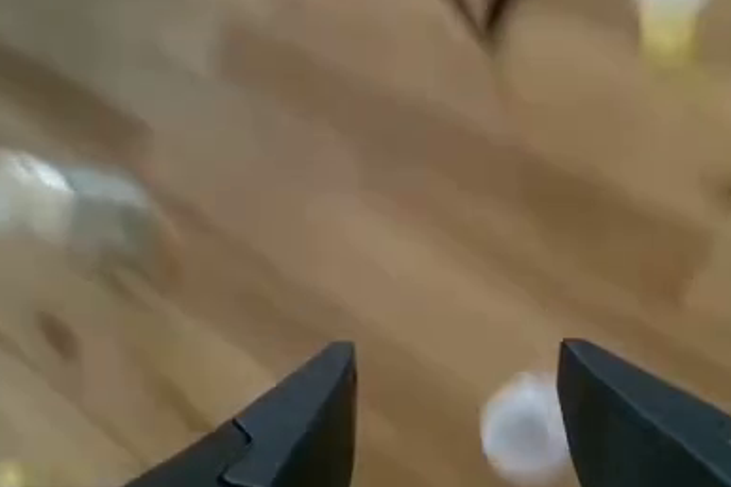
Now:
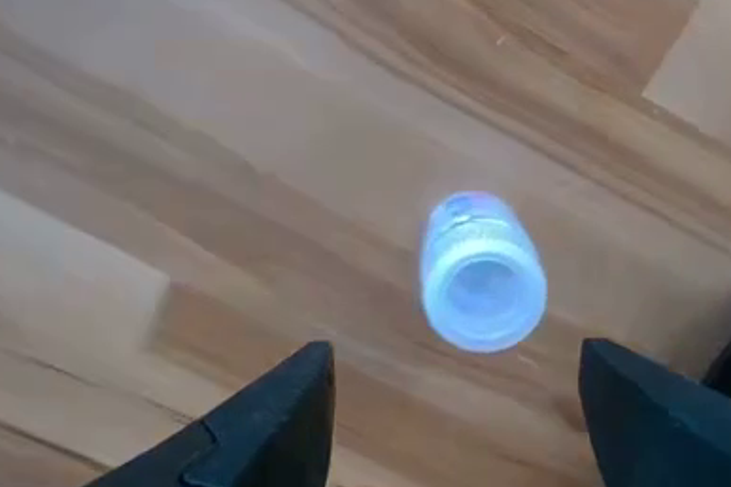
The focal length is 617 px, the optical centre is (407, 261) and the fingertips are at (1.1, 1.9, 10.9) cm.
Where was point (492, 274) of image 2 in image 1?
[535, 430]
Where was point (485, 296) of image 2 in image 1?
[529, 443]
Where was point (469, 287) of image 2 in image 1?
[520, 436]
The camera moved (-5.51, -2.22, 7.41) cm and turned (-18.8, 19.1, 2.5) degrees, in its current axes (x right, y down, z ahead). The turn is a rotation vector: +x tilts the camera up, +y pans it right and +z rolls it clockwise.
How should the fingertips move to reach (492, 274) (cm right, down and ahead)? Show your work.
Match in image 1: (535, 430)
Lens distortion: small
Without the rotation = (535, 430) rotated by (18.8, -19.1, -2.5) degrees = (327, 220)
Parallax in x = 327 - 492 = -165 px
Pixels from centre = 327 - 407 = -80 px
Depth = (focal length · move right - pixels from centre · move ahead) / parallax = (617 · (-5.51) - (-80) · 7.41) / (-165) = (-3399.67 - (-592.8)) / (-165) = -2806.87 / (-165) = 17.0 cm
Right of the camera = (x - centre x) · depth / focal length = (492 - 407) · 17.0 / 617 = 2.3 cm
Down from the camera = (y - centre y) · depth / focal length = (274 - 261) · 17.0 / 617 = 0.4 cm
Offset = (right, down, depth) - fingertips = (2.3, 0.4, 17.0) - (1.1, 1.9, 10.9) = (1.2, -1.5, 6.1) cm
Would the fingertips close on that exact spot? no
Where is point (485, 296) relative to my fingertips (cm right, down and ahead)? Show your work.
Match in image 1: (529, 443)
Lens distortion: small
Without the rotation = (529, 443) rotated by (18.8, -19.1, -2.5) degrees = (322, 232)
Parallax in x = 322 - 485 = -163 px
Pixels from centre = 322 - 407 = -85 px
Depth = (focal length · move right - pixels from centre · move ahead) / parallax = (617 · (-5.51) - (-85) · 7.41) / (-163) = (-3399.67 - (-629.85)) / (-163) = -2769.82 / (-163) = 17.0 cm
Right of the camera = (x - centre x) · depth / focal length = (485 - 407) · 17.0 / 617 = 2.1 cm
Down from the camera = (y - centre y) · depth / focal length = (296 - 261) · 17.0 / 617 = 1.0 cm
Offset = (right, down, depth) - fingertips = (2.1, 1.0, 17.0) - (1.1, 1.9, 10.9) = (1.0, -0.9, 6.1) cm
Would the fingertips close on that exact spot? no
